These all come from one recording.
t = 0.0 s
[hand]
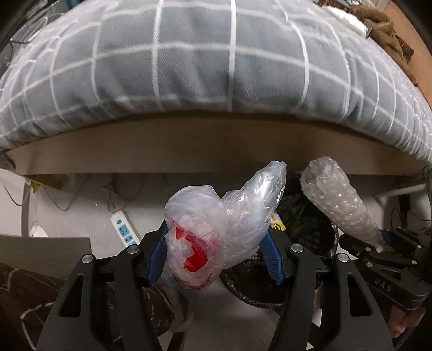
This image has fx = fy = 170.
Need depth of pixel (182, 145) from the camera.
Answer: 200 mm
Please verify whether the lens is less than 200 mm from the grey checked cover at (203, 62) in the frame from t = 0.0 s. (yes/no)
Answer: yes
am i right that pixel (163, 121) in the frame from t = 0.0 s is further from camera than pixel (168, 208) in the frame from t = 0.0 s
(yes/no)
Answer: yes
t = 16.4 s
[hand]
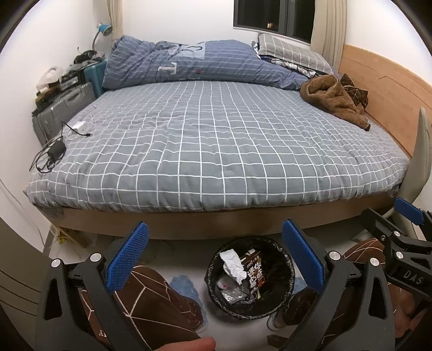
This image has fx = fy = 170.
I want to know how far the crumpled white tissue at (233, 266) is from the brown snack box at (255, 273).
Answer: 114 mm
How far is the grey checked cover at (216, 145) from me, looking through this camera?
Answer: 420 mm
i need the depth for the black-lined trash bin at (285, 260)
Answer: 458 mm
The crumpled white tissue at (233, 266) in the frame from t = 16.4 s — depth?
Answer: 452 mm
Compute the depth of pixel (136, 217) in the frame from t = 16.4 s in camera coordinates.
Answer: 414 mm
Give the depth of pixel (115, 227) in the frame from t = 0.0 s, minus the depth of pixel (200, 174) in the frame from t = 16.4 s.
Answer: 113 mm
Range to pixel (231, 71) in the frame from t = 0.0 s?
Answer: 82 mm
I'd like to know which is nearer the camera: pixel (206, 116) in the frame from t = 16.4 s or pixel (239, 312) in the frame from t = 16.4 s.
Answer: pixel (239, 312) in the frame from t = 16.4 s
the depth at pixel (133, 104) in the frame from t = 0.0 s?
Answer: 100 mm
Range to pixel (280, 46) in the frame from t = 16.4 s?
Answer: 871 mm
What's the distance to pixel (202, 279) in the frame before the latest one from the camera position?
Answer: 73 mm
